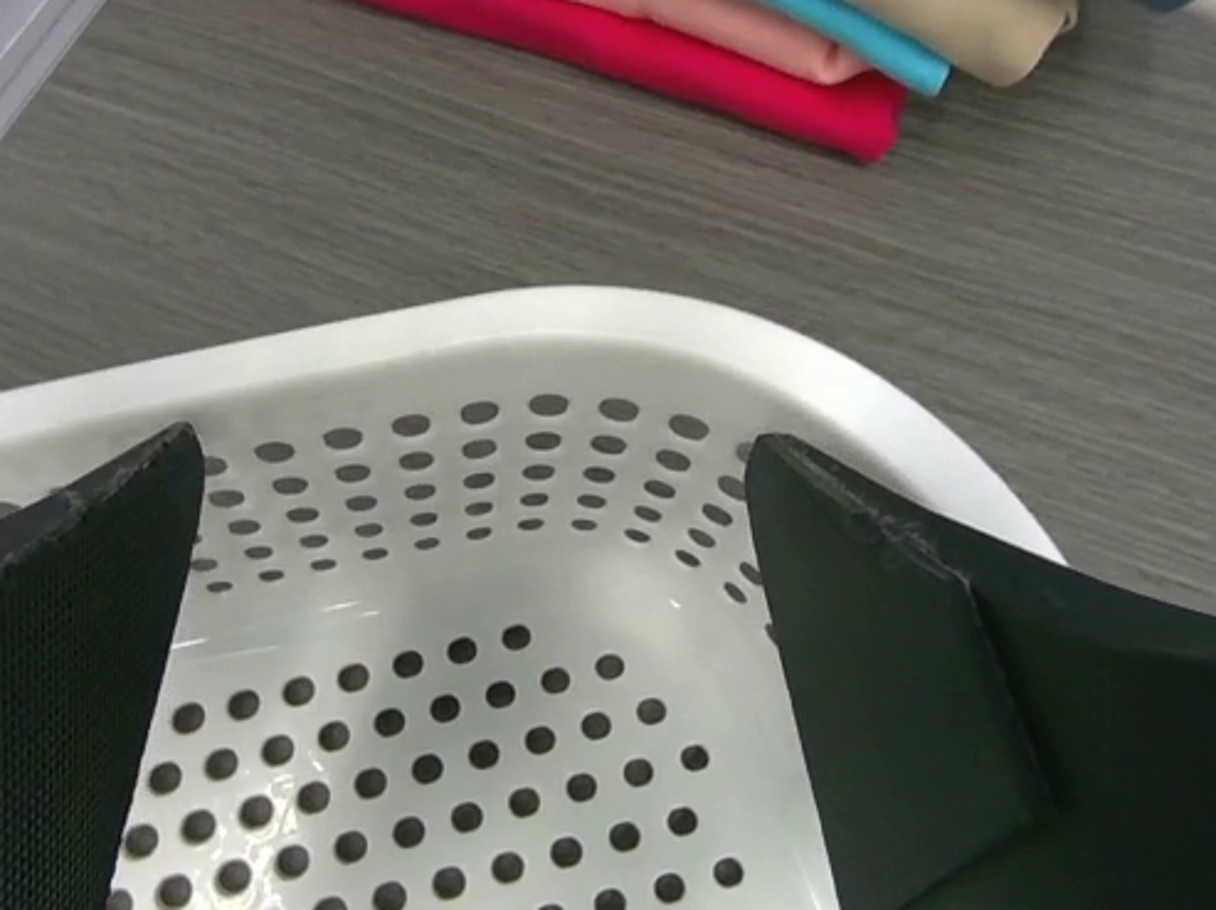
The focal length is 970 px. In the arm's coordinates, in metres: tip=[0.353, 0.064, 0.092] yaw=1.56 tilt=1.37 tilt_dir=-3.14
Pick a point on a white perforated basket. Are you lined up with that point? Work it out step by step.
White perforated basket: pixel (474, 686)
Going straight down, the gripper lands at: (508, 568)
Offset right in the picture: about -0.008 m
Offset up in the picture: about -0.023 m
Picture right, in the arm's axes = (cos(yaw), sin(yaw)) = (cos(1.56), sin(1.56)) = (0.011, 1.000)
Picture up, in the arm's axes = (-sin(yaw), cos(yaw)) = (-1.000, 0.011)
Move = offset right * picture right + offset up * picture up = -0.008 * (0.011, 1.000) + (-0.023) * (-1.000, 0.011) = (0.023, -0.008) m
Goal = tip + move = (0.353, 0.064) + (0.023, -0.008) = (0.376, 0.056) m
Length of the move = sqrt(0.023^2 + (-0.008)^2) = 0.024 m
Lined up (within 0.02 m)? 0.024 >= 0.02, so no
